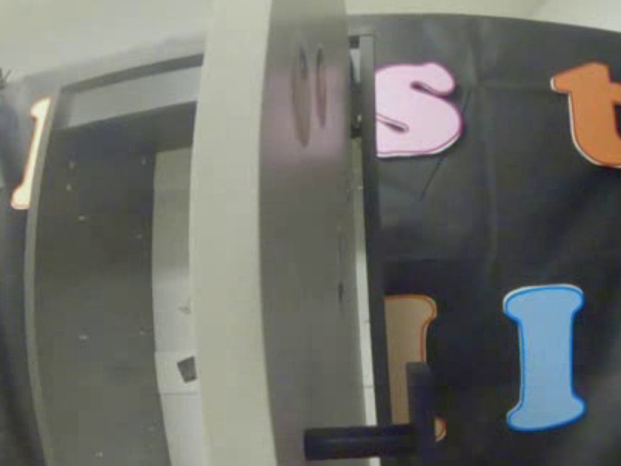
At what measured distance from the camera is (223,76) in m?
0.10

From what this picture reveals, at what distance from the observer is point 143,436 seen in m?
0.31

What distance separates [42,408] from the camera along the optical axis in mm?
226

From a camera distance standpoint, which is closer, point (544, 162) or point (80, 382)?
point (80, 382)

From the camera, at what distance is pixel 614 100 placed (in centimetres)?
43.0

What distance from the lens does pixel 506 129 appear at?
1.425ft

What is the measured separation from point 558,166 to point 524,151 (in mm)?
36

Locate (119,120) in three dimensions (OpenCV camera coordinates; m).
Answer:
(-0.122, -0.085, 0.295)

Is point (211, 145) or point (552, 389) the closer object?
point (211, 145)

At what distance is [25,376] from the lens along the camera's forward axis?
46.4cm

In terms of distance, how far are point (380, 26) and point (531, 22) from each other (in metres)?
0.15

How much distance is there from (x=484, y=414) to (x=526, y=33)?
43.7 centimetres

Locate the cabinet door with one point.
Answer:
(277, 279)

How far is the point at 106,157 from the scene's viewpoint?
327 millimetres

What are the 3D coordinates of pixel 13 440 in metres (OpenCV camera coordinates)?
(-0.353, 0.228, 0.451)

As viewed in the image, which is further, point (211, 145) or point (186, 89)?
point (186, 89)

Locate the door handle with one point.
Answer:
[418, 448]

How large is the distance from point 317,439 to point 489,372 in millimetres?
338

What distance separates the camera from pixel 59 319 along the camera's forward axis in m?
0.26
